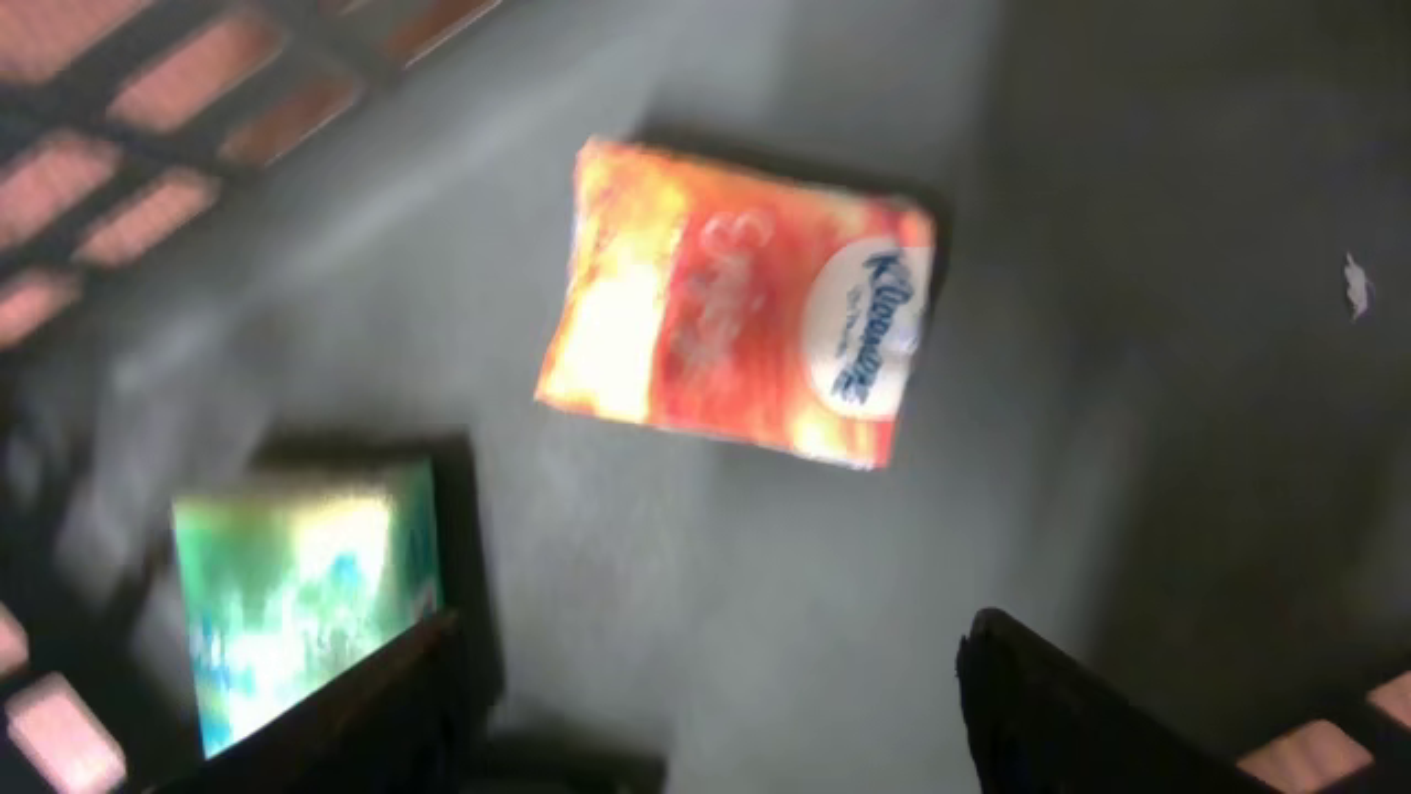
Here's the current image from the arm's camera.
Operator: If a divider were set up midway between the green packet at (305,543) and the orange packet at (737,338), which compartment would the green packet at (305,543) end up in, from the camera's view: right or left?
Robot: left
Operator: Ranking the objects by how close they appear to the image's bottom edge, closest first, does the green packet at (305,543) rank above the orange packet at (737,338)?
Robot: yes
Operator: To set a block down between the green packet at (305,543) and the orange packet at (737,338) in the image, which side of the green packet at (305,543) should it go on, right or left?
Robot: right
